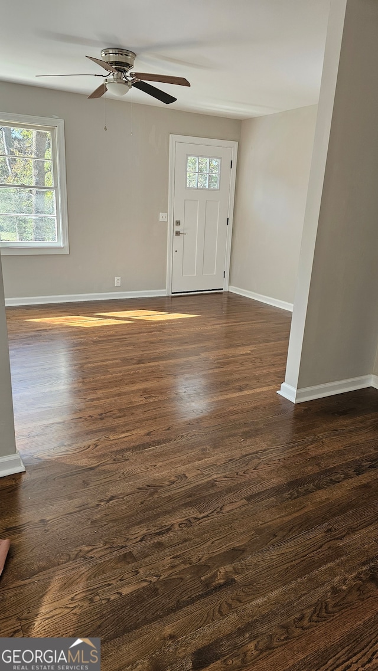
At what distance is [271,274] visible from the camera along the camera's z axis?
246 inches

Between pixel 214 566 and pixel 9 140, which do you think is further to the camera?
pixel 9 140

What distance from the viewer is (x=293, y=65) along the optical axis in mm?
3807

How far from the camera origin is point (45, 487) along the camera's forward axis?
6.97ft

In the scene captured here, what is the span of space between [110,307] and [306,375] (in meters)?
3.21

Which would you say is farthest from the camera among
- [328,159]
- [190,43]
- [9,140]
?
[9,140]

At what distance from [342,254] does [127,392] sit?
1.85m

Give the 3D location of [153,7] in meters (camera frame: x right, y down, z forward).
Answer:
(-0.23, -2.16, 2.82)

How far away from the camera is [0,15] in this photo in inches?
118

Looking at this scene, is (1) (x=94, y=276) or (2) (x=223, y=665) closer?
(2) (x=223, y=665)

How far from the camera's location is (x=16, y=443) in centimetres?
248

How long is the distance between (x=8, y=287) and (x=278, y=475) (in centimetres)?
437

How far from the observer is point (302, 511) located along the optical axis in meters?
2.04

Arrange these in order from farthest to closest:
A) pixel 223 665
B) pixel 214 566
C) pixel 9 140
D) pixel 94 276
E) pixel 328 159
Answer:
pixel 94 276 → pixel 9 140 → pixel 328 159 → pixel 214 566 → pixel 223 665

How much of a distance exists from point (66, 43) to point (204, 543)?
383 cm

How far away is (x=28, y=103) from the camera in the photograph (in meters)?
5.02

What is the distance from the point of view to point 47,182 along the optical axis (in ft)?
17.6

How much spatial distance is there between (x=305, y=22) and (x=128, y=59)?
63.4 inches

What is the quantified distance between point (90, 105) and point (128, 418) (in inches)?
171

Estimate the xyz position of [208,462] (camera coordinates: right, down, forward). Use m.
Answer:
(0.11, 0.71, 2.38)

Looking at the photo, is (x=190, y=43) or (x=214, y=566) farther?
(x=190, y=43)

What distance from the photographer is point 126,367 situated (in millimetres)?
3680

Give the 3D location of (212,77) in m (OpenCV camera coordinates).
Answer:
(0.23, -2.58, 4.27)
